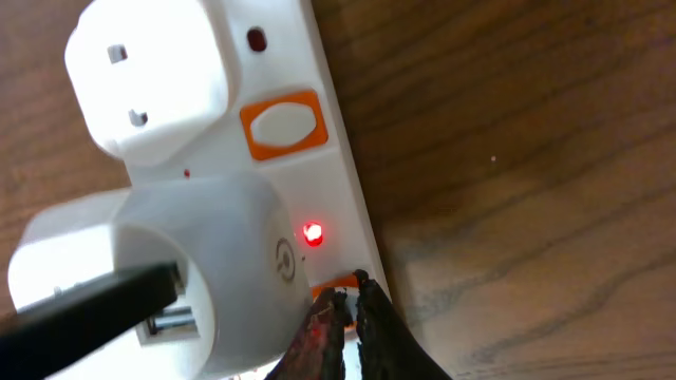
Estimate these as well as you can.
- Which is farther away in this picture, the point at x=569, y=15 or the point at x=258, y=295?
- the point at x=569, y=15
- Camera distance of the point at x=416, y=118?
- 0.108 metres
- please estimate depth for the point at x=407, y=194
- 0.113 metres
